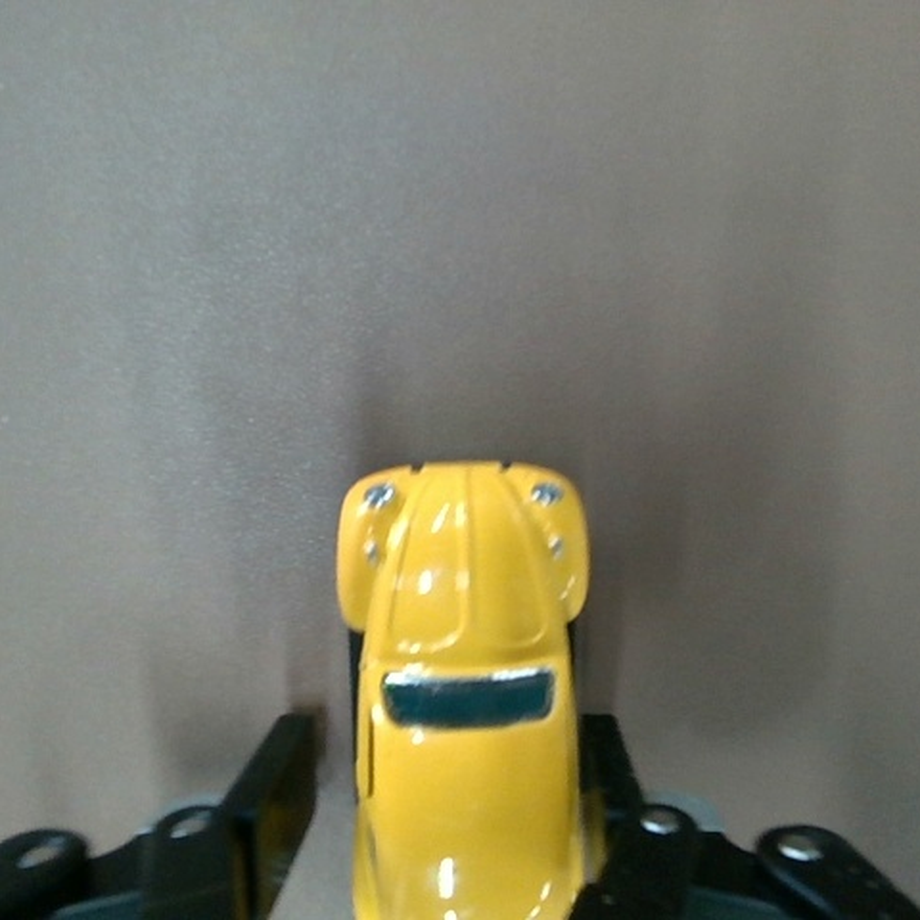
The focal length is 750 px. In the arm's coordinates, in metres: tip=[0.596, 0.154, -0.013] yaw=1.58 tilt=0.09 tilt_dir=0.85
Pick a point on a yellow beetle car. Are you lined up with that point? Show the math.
Yellow beetle car: pixel (462, 556)
Going straight down, the gripper lands at: (446, 749)
Offset right in the picture ≈ 0.004 m
Offset up in the picture ≈ 0.055 m
Picture right, in the arm's axes = (cos(yaw), sin(yaw)) = (cos(1.58), sin(1.58)) = (-0.009, 1.000)
Picture up, in the arm's axes = (-sin(yaw), cos(yaw)) = (-1.000, -0.009)
Move = offset right × picture right + offset up × picture up = 0.004 × (-0.009, 1.000) + 0.055 × (-1.000, -0.009) = (-0.055, 0.004) m
New position = tip + move = (0.596, 0.154) + (-0.055, 0.004) = (0.541, 0.158) m
Distance to move = √((-0.055)² + 0.004²) = 0.055 m
Lined up (within 0.02 m)? 0.055 ≥ 0.02, so no
